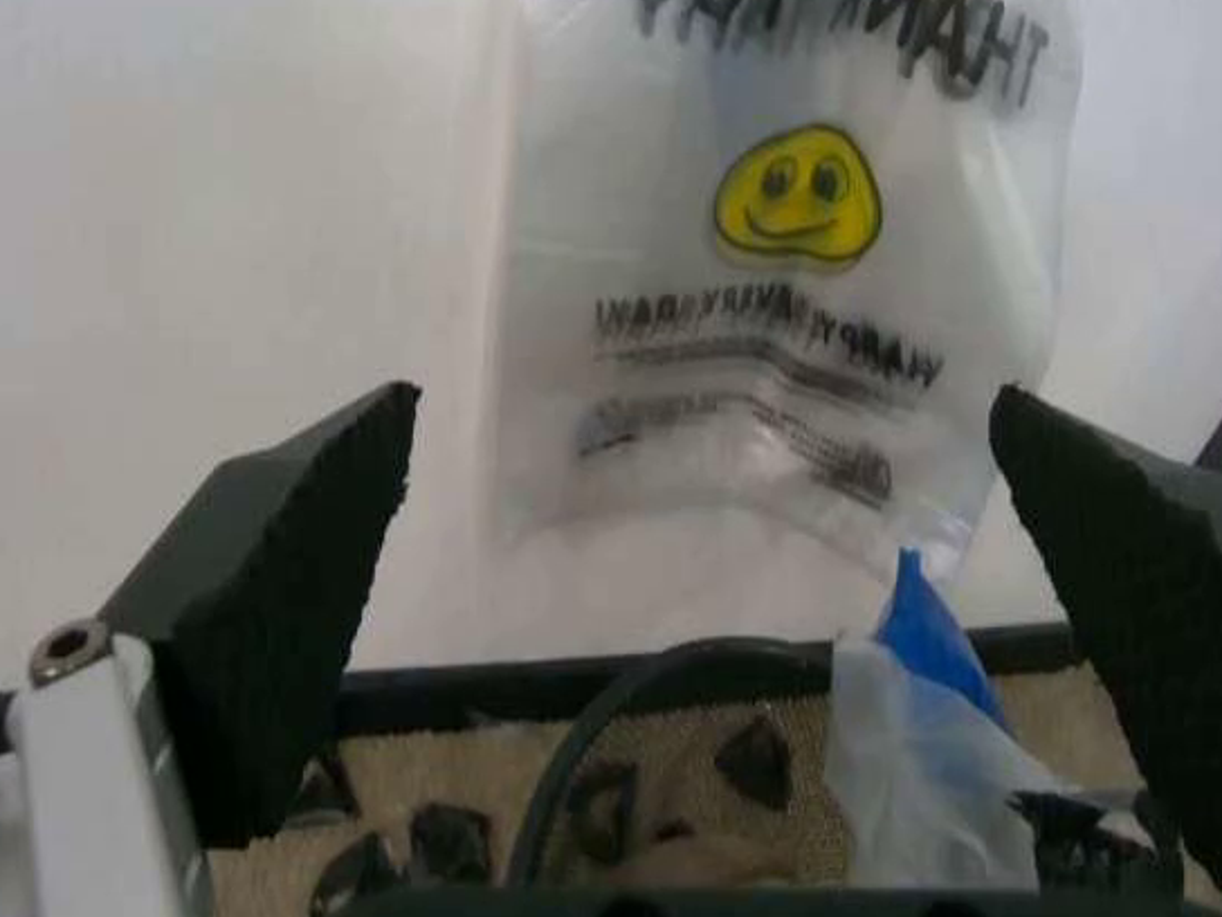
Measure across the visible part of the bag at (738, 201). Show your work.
Physical span ≈ 28.9 cm
Edges: (512, 185), (1057, 225)
Apparent span = √((1057 − 512)² + (225 − 185)²) = 546 px
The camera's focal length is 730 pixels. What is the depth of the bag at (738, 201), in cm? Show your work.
Depth = focal length × physical span / apparent span = 730 × 28.9 / 546 = 38.6 cm
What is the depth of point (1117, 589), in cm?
9.5
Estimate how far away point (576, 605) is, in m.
0.533
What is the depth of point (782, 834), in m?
0.580
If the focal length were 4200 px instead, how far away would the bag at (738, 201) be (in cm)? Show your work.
Depth = focal length × physical span / apparent span = 4200 × 28.9 / 546 = 222.3 cm
